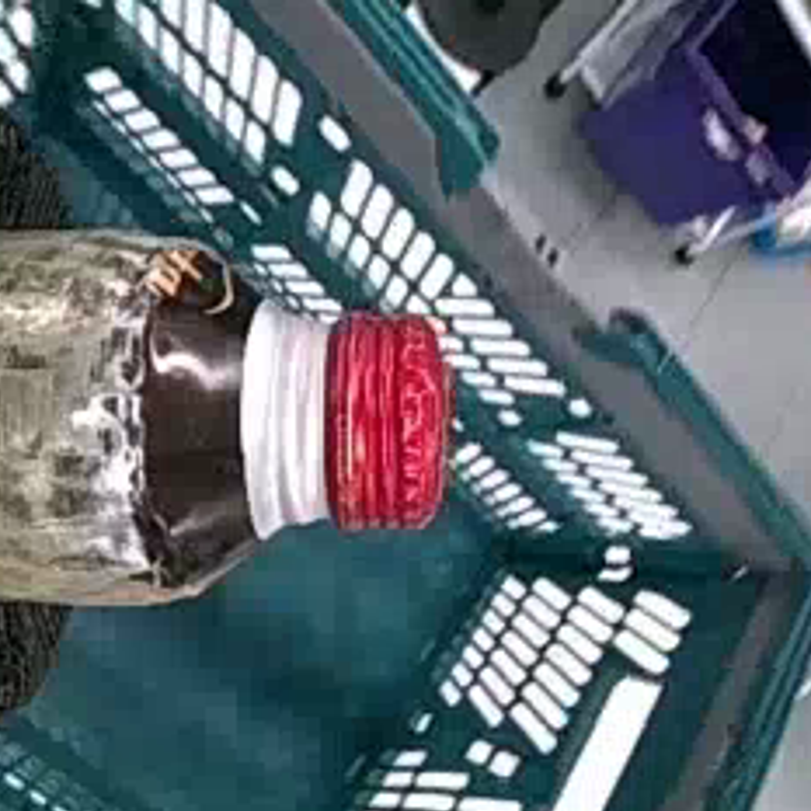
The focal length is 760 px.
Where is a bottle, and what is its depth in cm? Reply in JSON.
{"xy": [36, 419], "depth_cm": 11.8}
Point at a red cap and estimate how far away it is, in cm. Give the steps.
Location: (391, 384)
Edge pixels: (389, 318), (389, 527)
Apparent span = 527 - 318 = 209 px
True span ≈ 3.8 cm
Distance from the camera = focal length · true span / apparent span = 760 · 3.8 / 209 = 13.8 cm
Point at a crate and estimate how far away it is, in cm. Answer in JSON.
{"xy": [339, 711], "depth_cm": 49.7}
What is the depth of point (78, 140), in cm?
43.8
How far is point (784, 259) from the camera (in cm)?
206.4
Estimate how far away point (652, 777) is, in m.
0.34
